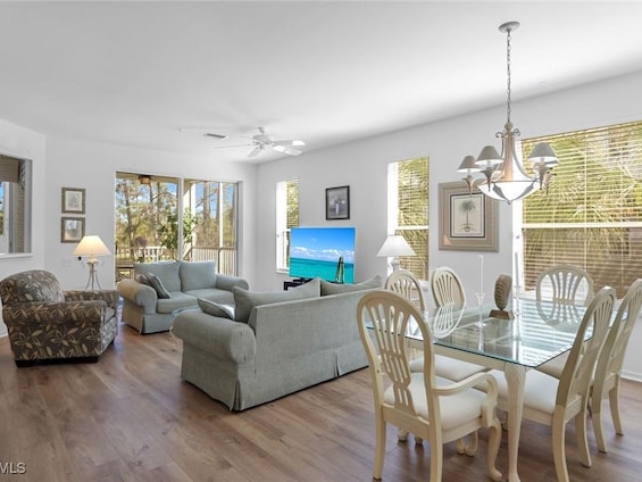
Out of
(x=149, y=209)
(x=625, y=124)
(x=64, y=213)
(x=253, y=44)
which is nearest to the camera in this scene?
(x=253, y=44)

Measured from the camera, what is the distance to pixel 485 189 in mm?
2759

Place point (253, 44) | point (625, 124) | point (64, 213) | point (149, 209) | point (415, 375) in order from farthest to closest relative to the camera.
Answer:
point (149, 209) → point (64, 213) → point (625, 124) → point (253, 44) → point (415, 375)

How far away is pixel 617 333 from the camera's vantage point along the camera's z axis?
221cm

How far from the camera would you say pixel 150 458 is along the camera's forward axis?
7.60ft

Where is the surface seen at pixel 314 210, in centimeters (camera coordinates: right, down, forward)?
(-12, -52, 685)

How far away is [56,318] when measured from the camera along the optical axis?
3.79 metres

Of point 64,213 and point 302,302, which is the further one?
point 64,213

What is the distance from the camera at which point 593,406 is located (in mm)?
2342

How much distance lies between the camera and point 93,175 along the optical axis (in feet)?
19.8

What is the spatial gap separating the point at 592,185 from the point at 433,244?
5.85 feet

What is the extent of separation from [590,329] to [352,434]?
164 cm

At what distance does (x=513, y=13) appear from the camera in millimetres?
2584

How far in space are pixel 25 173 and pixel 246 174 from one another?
143 inches

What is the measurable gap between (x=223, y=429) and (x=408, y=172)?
13.3ft

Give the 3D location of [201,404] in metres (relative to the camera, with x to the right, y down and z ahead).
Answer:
(-0.93, 1.27, 3.07)

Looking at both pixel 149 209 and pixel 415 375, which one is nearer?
pixel 415 375

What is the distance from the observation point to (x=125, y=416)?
9.30 feet

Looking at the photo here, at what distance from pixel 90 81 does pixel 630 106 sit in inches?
193

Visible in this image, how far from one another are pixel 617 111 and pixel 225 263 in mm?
6399

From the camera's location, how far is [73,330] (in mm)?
3895

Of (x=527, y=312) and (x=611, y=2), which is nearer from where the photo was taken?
(x=611, y=2)

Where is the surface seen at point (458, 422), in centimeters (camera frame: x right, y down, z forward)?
(66, 87, 193)
